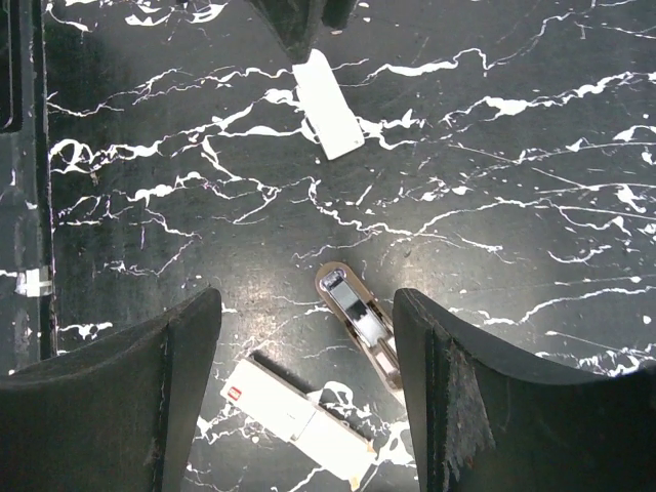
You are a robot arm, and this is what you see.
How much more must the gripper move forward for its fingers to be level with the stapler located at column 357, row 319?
4.9 cm
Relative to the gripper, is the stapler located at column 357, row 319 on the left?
nope
